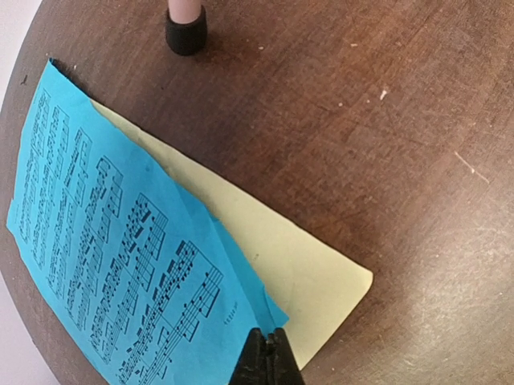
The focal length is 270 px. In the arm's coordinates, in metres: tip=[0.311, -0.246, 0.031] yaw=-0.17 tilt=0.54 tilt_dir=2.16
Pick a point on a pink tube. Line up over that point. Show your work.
Pink tube: at (185, 11)
Spot straight below the gripper: (283, 320)
Gap right in the picture ~ -0.030 m
Gap up in the picture ~ 0.128 m
Picture right, in the arm's axes = (cos(yaw), sin(yaw)) = (cos(-0.17), sin(-0.17)) = (0.986, -0.169)
Picture up, in the arm's axes = (-sin(yaw), cos(yaw)) = (0.169, 0.986)
Move = gap right * picture right + gap up * picture up = -0.030 * (0.986, -0.169) + 0.128 * (0.169, 0.986) = (-0.008, 0.131) m
New position = tip + move = (0.311, -0.246) + (-0.008, 0.131) = (0.303, -0.115) m
Distance to move = sqrt((-0.008)**2 + 0.131**2) = 0.131 m
Already lined up (within 0.02 m)? 0.131 >= 0.02, so no
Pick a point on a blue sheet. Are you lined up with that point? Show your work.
Blue sheet: at (147, 281)
Spot straight below the gripper: (283, 320)
Gap right in the picture ~ -0.079 m
Gap up in the picture ~ 0.006 m
Picture right, in the arm's axes = (cos(yaw), sin(yaw)) = (cos(-0.17), sin(-0.17)) = (0.986, -0.169)
Picture up, in the arm's axes = (-sin(yaw), cos(yaw)) = (0.169, 0.986)
Move = gap right * picture right + gap up * picture up = -0.079 * (0.986, -0.169) + 0.006 * (0.169, 0.986) = (-0.077, 0.019) m
New position = tip + move = (0.311, -0.246) + (-0.077, 0.019) = (0.234, -0.227) m
Distance to move = sqrt((-0.077)**2 + 0.019**2) = 0.079 m
Lined up (within 0.02 m)? 0.079 >= 0.02, so no
